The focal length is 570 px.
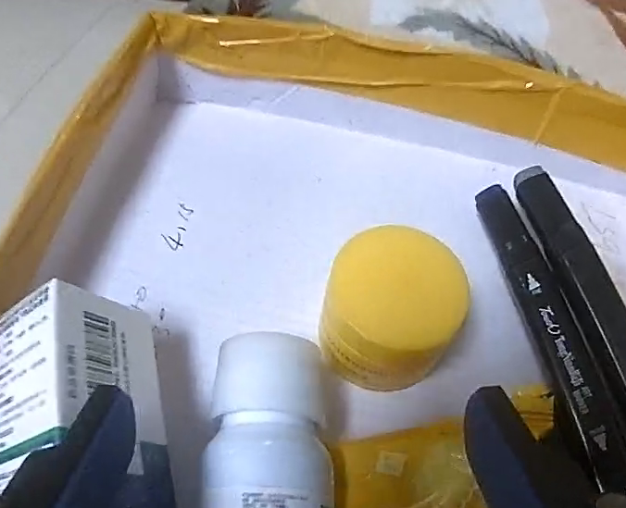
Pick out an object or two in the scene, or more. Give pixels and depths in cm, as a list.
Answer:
- yellow jar (395, 305): 15.2 cm
- tray (213, 51): 21.5 cm

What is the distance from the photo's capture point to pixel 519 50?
279 mm

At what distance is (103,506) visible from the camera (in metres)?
0.091

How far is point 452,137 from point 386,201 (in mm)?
42

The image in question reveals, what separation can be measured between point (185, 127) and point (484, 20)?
0.598ft

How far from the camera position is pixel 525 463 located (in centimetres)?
8.5

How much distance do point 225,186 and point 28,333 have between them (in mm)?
102

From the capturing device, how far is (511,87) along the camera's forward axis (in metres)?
0.206

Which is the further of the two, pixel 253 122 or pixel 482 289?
pixel 253 122

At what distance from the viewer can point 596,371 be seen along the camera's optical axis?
0.154m

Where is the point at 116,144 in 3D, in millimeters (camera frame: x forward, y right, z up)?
(198, -72, 40)

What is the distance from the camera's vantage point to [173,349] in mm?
173

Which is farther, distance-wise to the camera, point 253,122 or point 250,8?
point 250,8

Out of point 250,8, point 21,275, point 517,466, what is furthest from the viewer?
point 250,8

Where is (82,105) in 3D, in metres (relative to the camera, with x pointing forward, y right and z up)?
(0.173, -0.076, 0.049)

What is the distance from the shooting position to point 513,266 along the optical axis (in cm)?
18.3

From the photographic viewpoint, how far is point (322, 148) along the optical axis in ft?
0.734
